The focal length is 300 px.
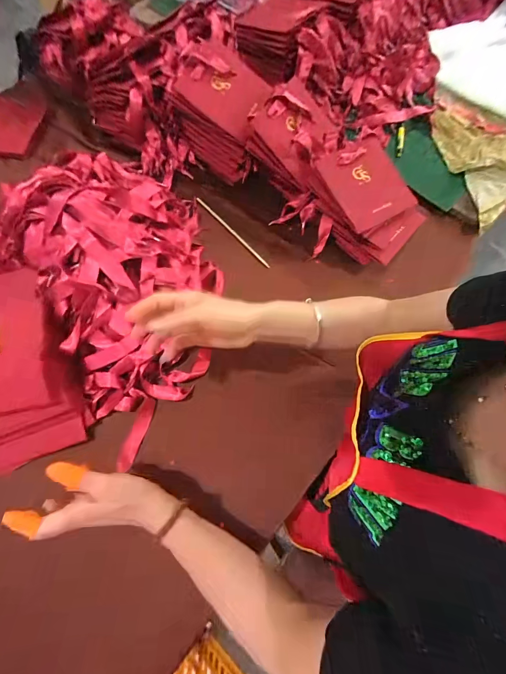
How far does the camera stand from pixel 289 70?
1.943 feet

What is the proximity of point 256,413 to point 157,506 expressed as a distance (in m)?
0.21

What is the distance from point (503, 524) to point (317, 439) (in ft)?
1.06

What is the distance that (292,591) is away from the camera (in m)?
0.31

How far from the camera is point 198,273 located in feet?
1.51

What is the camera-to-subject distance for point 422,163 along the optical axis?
608 mm

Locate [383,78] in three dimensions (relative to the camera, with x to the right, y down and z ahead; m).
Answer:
(0.272, -0.541, 0.621)

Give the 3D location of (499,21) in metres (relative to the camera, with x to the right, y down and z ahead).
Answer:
(0.613, -0.784, 0.739)

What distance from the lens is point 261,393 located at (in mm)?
499

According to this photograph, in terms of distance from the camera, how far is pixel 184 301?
1.014ft

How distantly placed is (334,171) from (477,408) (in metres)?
0.43

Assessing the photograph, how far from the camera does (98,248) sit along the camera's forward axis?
391 mm

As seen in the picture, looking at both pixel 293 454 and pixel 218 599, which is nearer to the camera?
pixel 218 599

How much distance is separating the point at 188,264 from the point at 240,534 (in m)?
0.38

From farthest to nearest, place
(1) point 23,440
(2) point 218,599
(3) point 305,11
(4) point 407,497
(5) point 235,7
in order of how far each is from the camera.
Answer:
(5) point 235,7 > (3) point 305,11 > (1) point 23,440 > (2) point 218,599 > (4) point 407,497

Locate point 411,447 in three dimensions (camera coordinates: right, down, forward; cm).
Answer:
(12.7, 8.9, 23.8)

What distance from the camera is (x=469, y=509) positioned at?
6.84 inches

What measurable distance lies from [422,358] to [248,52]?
71.7 cm

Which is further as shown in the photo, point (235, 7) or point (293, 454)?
point (235, 7)

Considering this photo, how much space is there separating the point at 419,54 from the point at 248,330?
0.78 m

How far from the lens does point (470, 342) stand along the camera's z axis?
0.826 ft

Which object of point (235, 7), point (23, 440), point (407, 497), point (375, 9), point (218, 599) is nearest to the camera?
point (407, 497)
